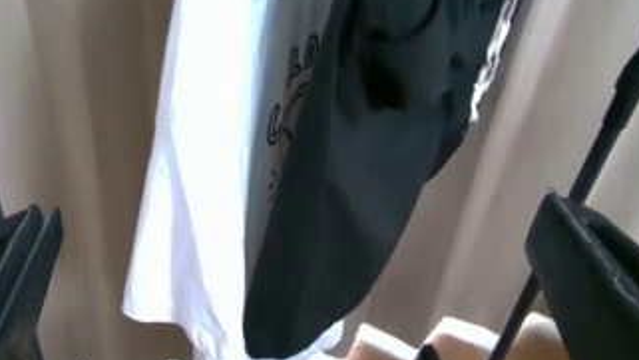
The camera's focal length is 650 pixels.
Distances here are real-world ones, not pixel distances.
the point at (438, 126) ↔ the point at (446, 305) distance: 84.8cm
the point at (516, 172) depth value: 120.7cm
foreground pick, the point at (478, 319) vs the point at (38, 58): the point at (38, 58)
